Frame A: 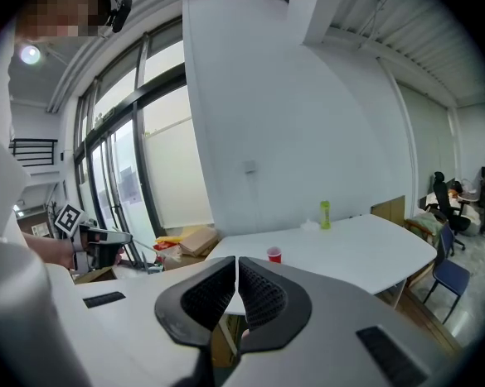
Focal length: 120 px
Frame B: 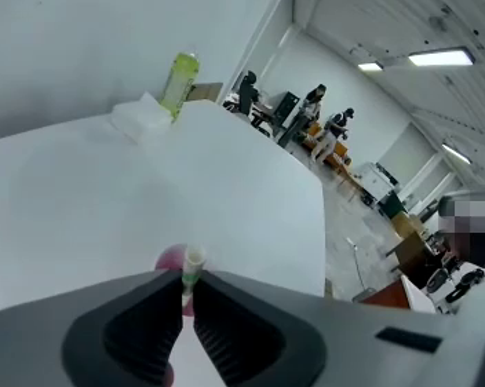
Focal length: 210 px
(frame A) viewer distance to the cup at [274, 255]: 49.9 centimetres.
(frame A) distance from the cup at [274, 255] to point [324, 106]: 114.5 centimetres.
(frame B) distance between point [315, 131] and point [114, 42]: 602.5 centimetres.
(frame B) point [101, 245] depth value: 21.0 centimetres.
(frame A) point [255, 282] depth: 7.8 centimetres.
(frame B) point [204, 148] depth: 50.7 centimetres.
